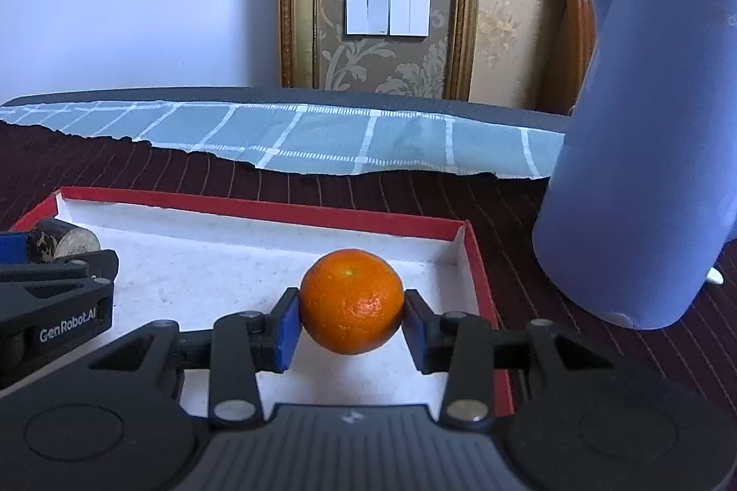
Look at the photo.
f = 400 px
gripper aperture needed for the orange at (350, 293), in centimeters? 3.5 cm or so.
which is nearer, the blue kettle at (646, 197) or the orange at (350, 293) The orange, it seems.
